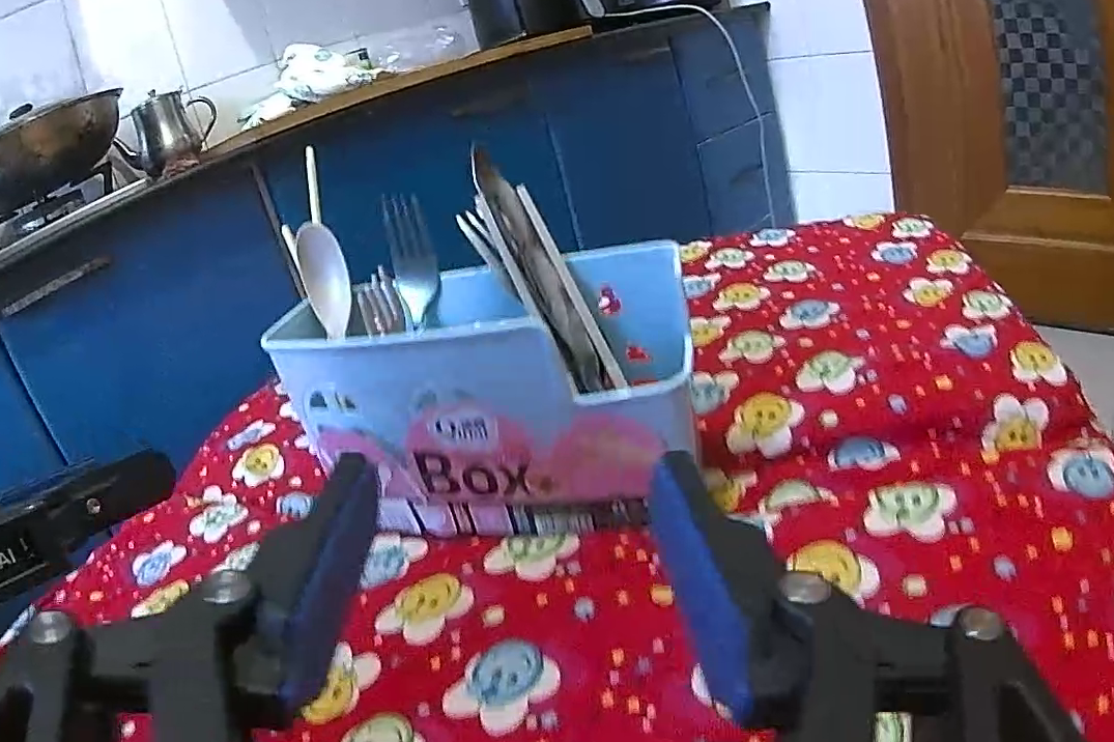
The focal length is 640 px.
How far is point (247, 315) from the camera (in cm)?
75.2
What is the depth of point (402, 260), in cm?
30.7
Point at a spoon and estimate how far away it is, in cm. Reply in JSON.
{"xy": [327, 283], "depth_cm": 31.9}
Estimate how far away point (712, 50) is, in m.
1.26
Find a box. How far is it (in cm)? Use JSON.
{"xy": [477, 433], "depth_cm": 26.2}
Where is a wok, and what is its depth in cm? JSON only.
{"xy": [51, 147], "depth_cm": 69.2}
